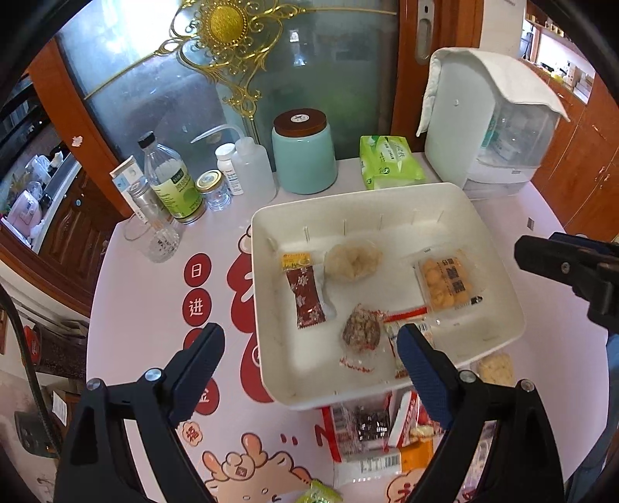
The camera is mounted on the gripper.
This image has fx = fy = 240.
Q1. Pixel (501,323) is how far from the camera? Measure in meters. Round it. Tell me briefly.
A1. Roughly 0.23 m from the viewpoint.

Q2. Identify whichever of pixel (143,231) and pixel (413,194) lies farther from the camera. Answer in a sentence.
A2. I'd go with pixel (143,231).

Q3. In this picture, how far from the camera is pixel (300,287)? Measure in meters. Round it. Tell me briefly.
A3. 0.32 m or so.

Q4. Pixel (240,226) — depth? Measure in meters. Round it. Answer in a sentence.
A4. The camera is 0.41 m from pixel (240,226).

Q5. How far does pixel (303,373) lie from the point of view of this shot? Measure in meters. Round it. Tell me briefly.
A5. 0.28 m, roughly.

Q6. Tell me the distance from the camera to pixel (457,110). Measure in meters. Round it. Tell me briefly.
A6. 0.27 m from the camera.

